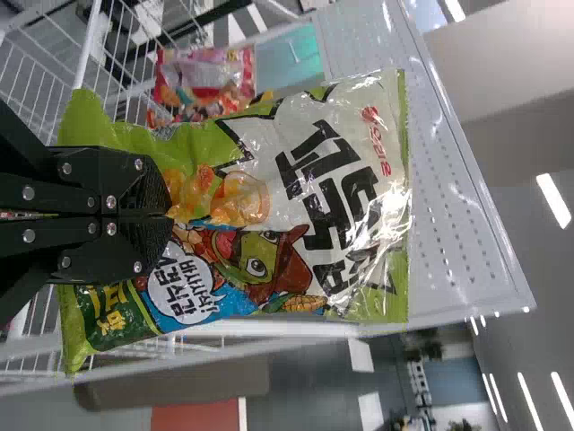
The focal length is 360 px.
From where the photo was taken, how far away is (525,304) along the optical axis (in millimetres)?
431

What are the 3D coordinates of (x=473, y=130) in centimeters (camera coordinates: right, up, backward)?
(91.5, 41.5, -175.8)

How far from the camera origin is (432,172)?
54.2 cm

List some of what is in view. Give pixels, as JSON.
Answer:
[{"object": "bag", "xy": [332, 197]}]

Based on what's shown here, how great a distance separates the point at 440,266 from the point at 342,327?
159 mm

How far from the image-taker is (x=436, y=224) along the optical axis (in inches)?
20.06

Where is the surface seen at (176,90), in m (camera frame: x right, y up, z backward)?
(-0.242, 0.260, -0.741)

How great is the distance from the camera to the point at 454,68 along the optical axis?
5.978ft

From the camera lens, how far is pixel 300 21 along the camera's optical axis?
796 millimetres

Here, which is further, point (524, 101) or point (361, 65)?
point (524, 101)

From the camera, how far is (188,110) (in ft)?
2.215

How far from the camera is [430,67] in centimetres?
62.3

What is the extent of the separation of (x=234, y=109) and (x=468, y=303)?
1.697 feet

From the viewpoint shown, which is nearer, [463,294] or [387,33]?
[463,294]

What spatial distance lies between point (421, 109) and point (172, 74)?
0.506 m

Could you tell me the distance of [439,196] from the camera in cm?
52.4

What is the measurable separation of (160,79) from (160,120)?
0.113 metres

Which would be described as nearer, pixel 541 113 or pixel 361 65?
pixel 361 65
